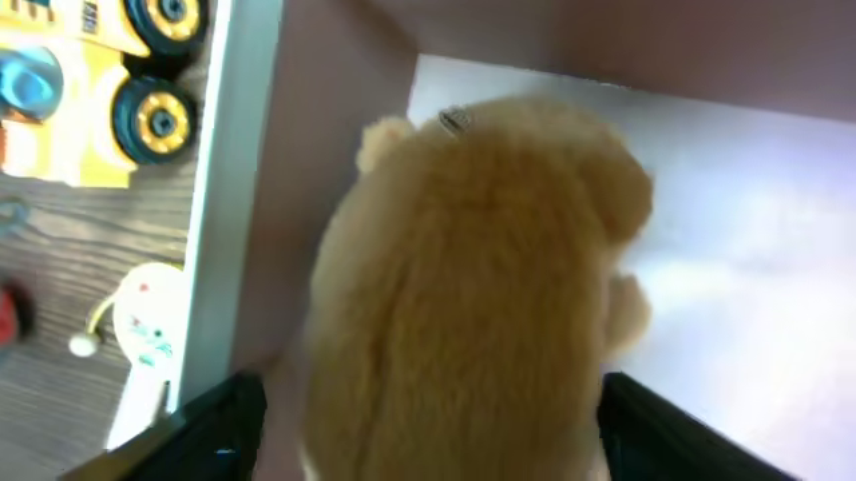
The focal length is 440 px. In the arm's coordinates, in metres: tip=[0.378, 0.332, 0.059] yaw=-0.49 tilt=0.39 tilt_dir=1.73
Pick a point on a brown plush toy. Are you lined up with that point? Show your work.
Brown plush toy: pixel (468, 294)
Where the gripper would land: (423, 397)
Gap right in the image ≈ 0.012 m
Gap up in the image ≈ 0.027 m
Image right, in the arm's axes = (cos(yaw), sin(yaw)) = (cos(-0.49), sin(-0.49)) = (0.882, -0.471)
Image up, in the arm's axes = (-sin(yaw), cos(yaw)) = (0.471, 0.882)
Move = gap right × image right + gap up × image up = 0.012 × (0.882, -0.471) + 0.027 × (0.471, 0.882) = (0.023, 0.018) m
Target = tip + move = (0.378, 0.332) + (0.023, 0.018) = (0.401, 0.350) m
Distance to move = √(0.023² + 0.018²) = 0.029 m
Lined up (within 0.02 m)? 0.029 ≥ 0.02, so no
